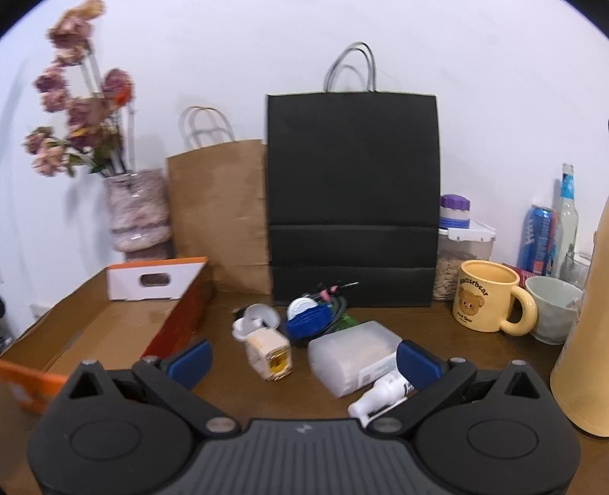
Question: Looking at this photo, what's the depth of the surface at (523, 246)? I need it in centimetres. Roughly is fine.
Answer: 47 centimeters

Question: Depth reading at the surface at (367, 352)? I need it in centimetres. Roughly is fine.
Answer: 27 centimeters

Question: What distance separates the surface at (523, 246) from the surface at (123, 459)? I need it in centimetres. Roughly is fine.
Answer: 67 centimeters

Question: From this vantage point, how far off is the surface at (437, 394)? I need it in centimetres. Roughly is fine.
Answer: 7 centimeters

